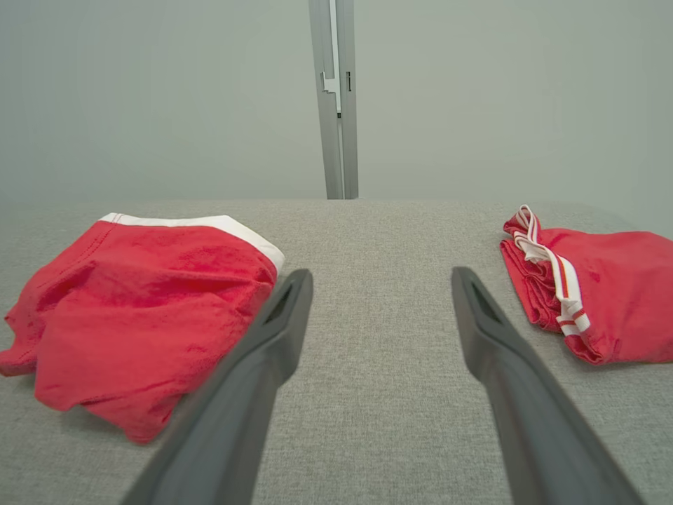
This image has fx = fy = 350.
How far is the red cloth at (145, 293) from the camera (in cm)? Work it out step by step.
Physical size ≈ 14.9 cm
Edge pixels: (63, 410), (199, 218)
Size in the image = sqrt((199 - 63)^2 + (410 - 218)^2) = 235 px
Depth = focal length * physical size / size in the image = 350 * 14.9 / 235 = 22.2 cm
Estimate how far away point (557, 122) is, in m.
0.687
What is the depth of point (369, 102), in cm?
69.8
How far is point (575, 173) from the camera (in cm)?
73.6
